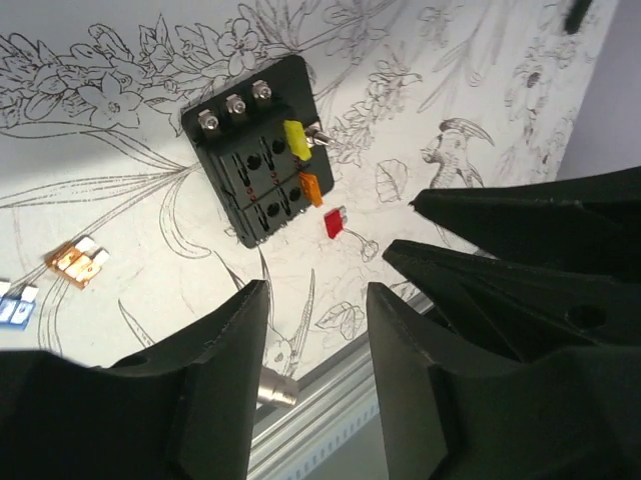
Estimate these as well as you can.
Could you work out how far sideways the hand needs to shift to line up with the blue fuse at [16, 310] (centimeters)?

11.9 centimeters to the left

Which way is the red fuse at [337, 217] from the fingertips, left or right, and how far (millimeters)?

17 millimeters to the right

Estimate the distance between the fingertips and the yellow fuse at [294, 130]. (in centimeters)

About 7.7 centimeters

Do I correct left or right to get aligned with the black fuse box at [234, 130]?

Left

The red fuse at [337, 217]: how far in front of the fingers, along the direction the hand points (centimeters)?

About 10.5 centimeters

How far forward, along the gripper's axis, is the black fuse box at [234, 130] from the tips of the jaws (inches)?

About 2.8 inches

